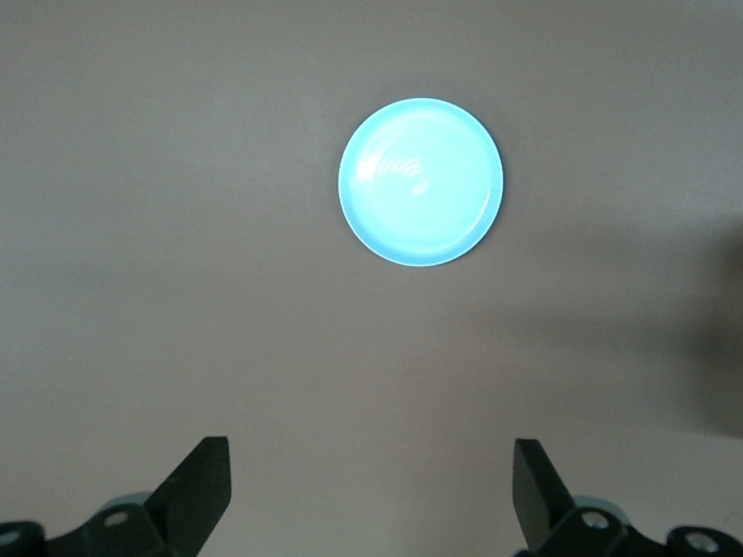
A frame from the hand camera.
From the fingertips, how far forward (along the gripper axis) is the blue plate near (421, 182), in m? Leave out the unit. 0.399
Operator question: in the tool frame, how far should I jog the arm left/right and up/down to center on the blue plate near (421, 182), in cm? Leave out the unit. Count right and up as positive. (3.3, 14.4)
